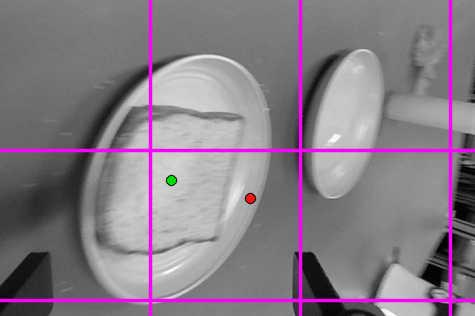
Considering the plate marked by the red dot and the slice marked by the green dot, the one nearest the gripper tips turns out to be the slice.
